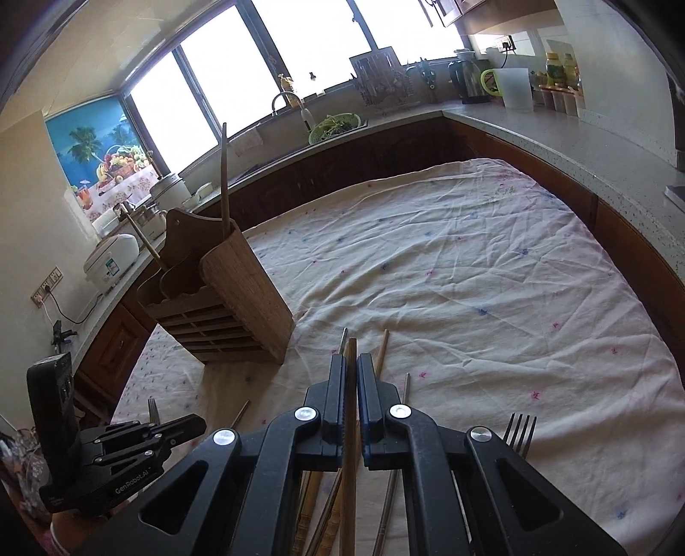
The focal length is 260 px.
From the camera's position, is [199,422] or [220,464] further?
[199,422]

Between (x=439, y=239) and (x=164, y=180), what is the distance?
190.7 centimetres

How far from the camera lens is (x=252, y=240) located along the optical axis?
0.554 metres

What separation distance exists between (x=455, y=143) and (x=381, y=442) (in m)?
1.188

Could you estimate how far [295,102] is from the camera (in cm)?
132.3

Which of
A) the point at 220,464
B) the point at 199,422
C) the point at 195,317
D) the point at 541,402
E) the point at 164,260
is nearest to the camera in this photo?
the point at 220,464

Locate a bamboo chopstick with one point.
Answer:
[352,349]

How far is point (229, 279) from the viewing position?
21.8 centimetres

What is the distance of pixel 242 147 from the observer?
1536 mm

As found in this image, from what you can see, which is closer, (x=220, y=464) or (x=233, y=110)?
(x=220, y=464)

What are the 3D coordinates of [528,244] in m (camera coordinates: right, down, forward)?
(0.210, -0.057, 0.250)

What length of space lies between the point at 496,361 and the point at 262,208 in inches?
53.34

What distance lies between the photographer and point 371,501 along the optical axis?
142 millimetres

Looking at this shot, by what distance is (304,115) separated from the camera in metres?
1.300

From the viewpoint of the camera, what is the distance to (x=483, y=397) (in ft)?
0.550

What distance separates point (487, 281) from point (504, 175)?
0.269 metres

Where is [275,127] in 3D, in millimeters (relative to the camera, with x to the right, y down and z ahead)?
(-478, -1097, 1448)

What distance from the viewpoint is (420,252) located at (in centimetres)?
31.7
